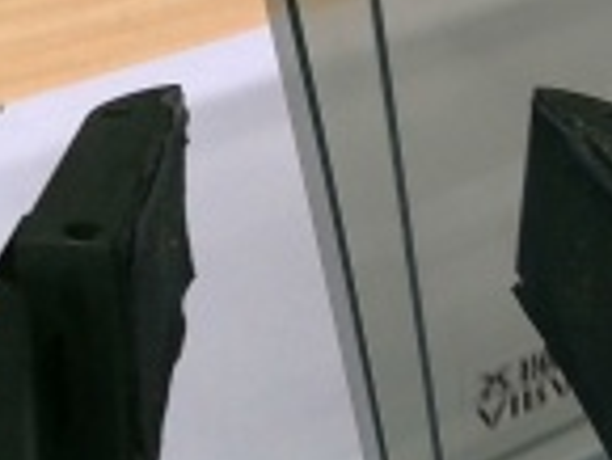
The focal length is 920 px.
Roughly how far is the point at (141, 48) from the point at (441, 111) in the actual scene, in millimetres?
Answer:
It's about 193 millimetres.
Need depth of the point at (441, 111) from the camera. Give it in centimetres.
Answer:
It's 12.6 centimetres away.
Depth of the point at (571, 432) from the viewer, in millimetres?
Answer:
I'd say 182 millimetres.
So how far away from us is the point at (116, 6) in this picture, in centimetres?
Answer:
Around 30.7 centimetres.
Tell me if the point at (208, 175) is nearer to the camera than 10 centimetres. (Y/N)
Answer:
N
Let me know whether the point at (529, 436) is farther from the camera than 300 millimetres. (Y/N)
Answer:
N
